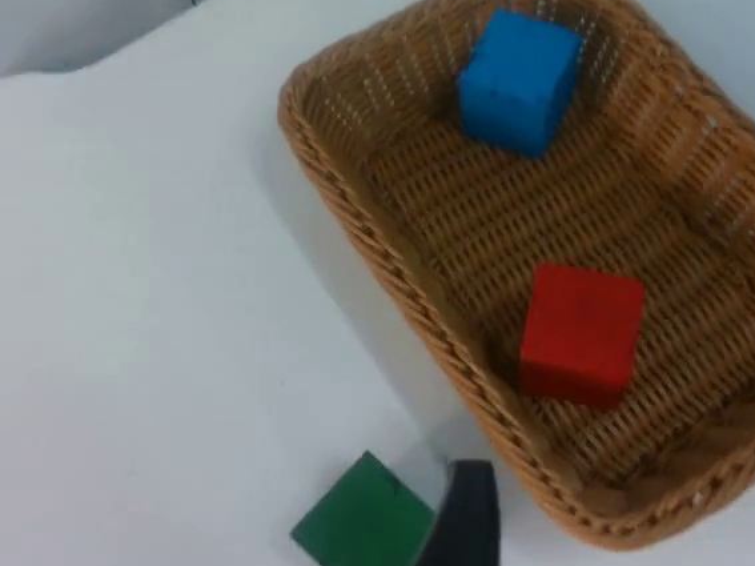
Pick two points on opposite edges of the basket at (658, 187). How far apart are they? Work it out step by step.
Real size ≈ 19.6 cm
Opposite edges: (427, 344), (750, 121)
Apparent size = √((750 - 427)² + (344 - 121)²) = 393 px
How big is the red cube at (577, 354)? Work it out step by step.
Real size ≈ 6.5 cm
Opposite edges: (569, 400), (593, 270)
Apparent size = √((593 - 569)² + (400 - 270)²) = 132 px
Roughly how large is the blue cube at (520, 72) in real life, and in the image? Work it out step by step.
Real size ≈ 6.9 cm
Opposite edges: (495, 144), (539, 21)
Apparent size = √((539 - 495)² + (144 - 21)²) = 131 px
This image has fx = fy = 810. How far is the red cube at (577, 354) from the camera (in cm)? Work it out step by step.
Distance from the camera = focal length · real size / apparent size = 810 · 6.5 / 132 = 39.9 cm
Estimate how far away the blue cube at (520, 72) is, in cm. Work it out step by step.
Distance from the camera = focal length · real size / apparent size = 810 · 6.9 / 131 = 42.7 cm
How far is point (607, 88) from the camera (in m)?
0.466
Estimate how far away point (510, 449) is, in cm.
34.5
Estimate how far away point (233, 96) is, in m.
0.507
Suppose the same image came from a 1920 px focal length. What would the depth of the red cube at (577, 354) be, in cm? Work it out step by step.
Distance from the camera = focal length · real size / apparent size = 1920 · 6.5 / 132 = 94.5 cm
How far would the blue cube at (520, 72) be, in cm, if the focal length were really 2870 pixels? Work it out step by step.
Distance from the camera = focal length · real size / apparent size = 2870 · 6.9 / 131 = 151.2 cm
